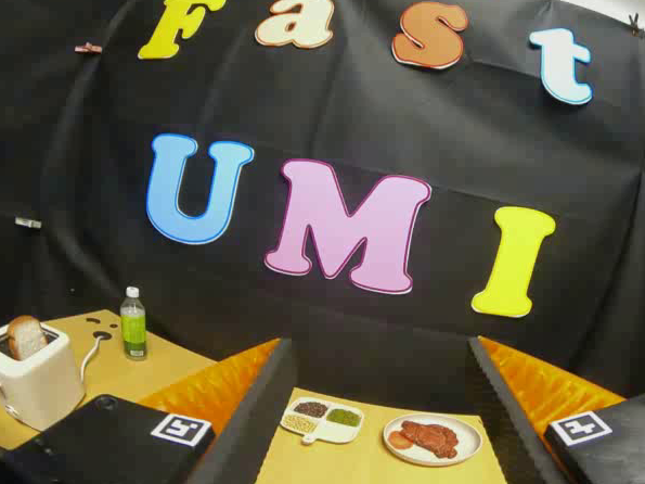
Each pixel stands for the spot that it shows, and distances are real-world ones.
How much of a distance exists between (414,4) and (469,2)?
166 mm

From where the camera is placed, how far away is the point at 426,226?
0.782 meters

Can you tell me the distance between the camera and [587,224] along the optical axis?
697mm

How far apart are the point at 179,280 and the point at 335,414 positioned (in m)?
0.562

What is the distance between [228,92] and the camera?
0.883 m

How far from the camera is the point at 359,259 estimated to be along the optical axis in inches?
32.34

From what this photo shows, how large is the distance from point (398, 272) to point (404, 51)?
2.118 feet

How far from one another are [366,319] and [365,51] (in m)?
0.776

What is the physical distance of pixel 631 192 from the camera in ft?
2.162

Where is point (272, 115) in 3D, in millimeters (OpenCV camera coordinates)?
(-139, -364, 856)

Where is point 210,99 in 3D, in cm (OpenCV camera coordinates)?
(-33.3, -44.2, 89.5)

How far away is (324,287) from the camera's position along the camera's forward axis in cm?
83.9

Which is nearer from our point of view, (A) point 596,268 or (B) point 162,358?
(A) point 596,268

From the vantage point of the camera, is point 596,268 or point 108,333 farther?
point 108,333

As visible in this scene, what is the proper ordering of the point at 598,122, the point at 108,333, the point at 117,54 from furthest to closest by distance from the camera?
the point at 117,54 → the point at 108,333 → the point at 598,122

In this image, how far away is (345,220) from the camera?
2.693 feet

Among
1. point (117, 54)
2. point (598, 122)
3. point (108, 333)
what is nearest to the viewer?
point (598, 122)

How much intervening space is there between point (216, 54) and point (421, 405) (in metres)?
1.249

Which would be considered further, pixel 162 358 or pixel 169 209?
pixel 169 209

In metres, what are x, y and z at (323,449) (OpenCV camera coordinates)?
(-0.022, 0.449, 0.561)

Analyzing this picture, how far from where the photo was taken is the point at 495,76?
0.724 meters

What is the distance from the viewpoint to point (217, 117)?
2.921ft

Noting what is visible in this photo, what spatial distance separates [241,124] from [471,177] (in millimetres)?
605
